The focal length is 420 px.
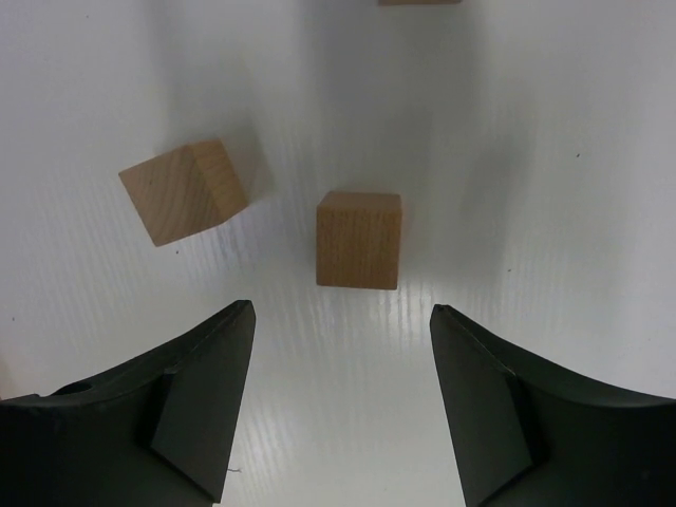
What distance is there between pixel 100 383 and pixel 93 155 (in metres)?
0.130

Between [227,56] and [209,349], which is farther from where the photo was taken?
[227,56]

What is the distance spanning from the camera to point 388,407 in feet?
0.661

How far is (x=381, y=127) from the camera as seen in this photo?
0.159 meters

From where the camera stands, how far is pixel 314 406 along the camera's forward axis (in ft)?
0.674

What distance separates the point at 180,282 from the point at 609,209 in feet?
0.603

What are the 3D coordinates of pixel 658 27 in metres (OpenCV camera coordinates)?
(0.106, -0.078, 0.139)

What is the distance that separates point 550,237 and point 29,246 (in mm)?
231

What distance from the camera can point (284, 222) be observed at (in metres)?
0.175

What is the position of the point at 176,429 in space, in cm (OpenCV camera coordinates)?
(-3.6, 3.7, 8.9)

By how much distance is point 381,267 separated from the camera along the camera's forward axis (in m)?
0.148

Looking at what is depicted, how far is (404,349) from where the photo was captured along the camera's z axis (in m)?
0.190

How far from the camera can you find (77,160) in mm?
175

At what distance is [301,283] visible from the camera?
18.4 centimetres

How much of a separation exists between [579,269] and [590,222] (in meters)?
0.020

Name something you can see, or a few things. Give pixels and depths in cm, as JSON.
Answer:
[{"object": "block", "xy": [359, 239], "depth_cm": 14.5}]

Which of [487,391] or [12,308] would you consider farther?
[12,308]

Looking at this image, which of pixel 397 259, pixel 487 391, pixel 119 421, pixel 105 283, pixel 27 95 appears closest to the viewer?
pixel 119 421
